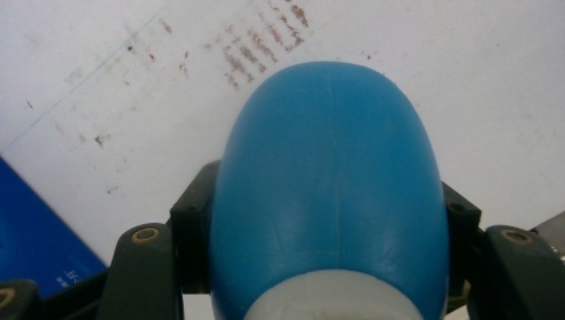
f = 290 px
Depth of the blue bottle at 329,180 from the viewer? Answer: 68 mm
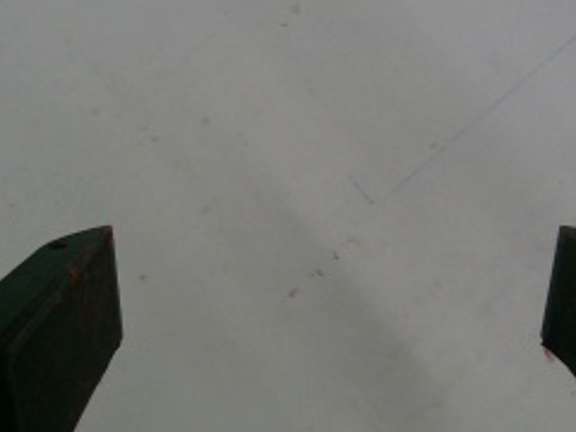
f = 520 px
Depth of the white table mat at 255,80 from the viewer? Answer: 229 mm
